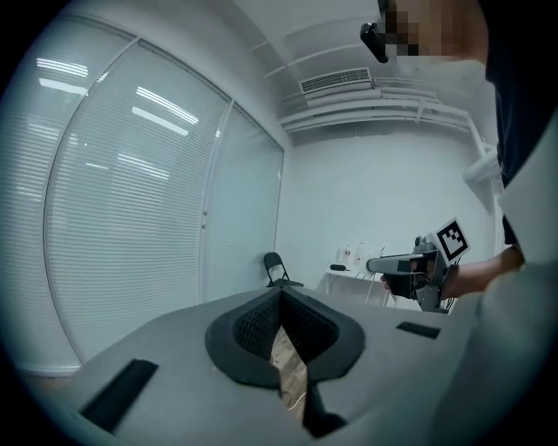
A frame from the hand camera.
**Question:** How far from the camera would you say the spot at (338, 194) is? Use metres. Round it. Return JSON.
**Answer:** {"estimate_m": 1.8}

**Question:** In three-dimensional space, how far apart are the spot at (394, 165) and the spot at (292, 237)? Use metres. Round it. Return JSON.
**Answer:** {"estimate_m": 1.8}

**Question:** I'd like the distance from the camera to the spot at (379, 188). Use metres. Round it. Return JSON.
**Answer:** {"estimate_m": 1.5}

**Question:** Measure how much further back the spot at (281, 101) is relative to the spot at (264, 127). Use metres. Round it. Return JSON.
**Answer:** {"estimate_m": 0.3}

